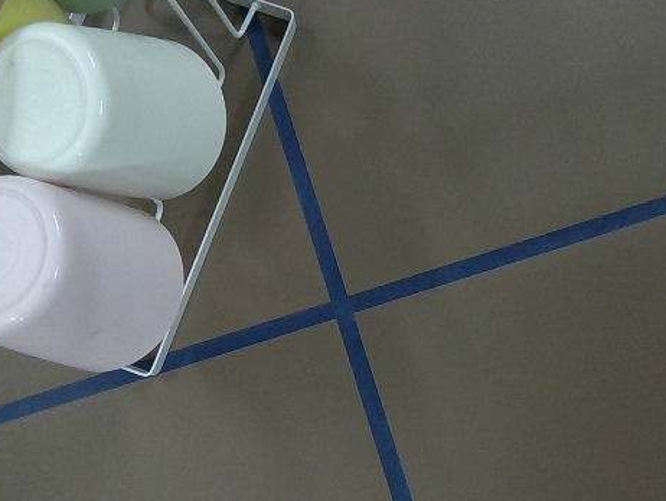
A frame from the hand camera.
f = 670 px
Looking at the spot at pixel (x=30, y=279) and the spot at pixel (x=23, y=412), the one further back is the spot at pixel (x=23, y=412).
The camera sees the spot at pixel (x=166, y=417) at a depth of 14.7 inches.
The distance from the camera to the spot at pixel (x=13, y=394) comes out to 14.9 inches.
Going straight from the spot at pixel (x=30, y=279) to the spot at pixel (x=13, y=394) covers 7.5 inches.
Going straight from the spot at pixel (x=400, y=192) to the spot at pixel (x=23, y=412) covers 9.8 inches.
